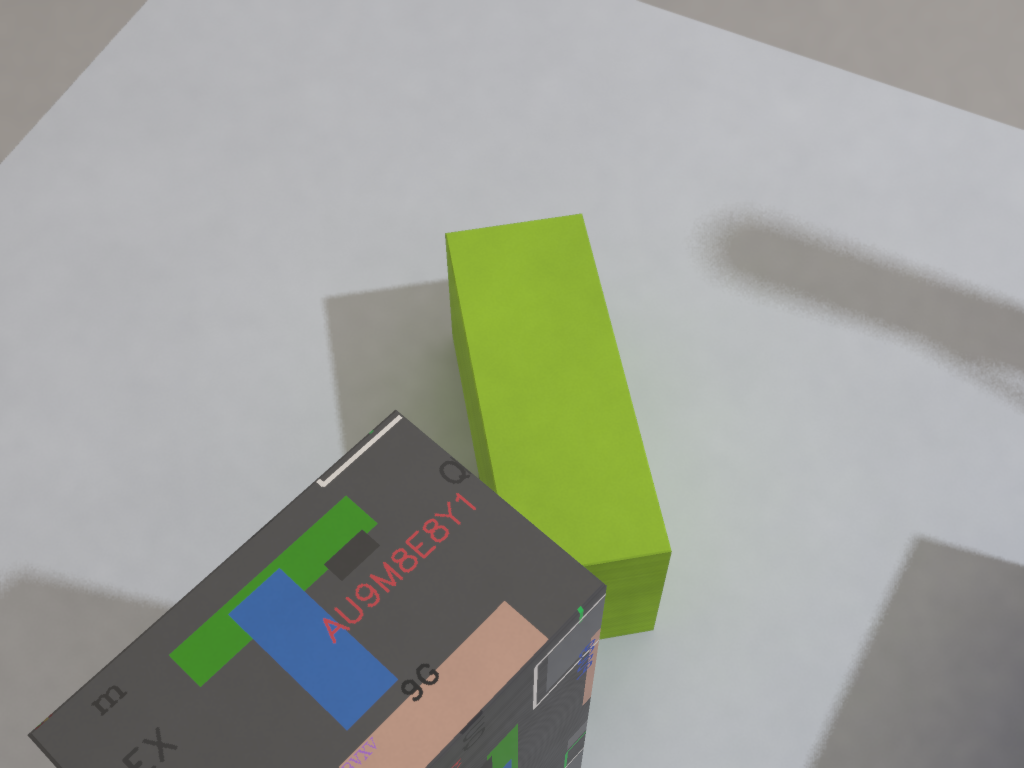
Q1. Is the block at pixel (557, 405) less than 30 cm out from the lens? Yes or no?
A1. No.

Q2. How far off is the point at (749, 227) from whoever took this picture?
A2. 53.0 cm.

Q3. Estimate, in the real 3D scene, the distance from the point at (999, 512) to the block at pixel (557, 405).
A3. 16.6 cm.

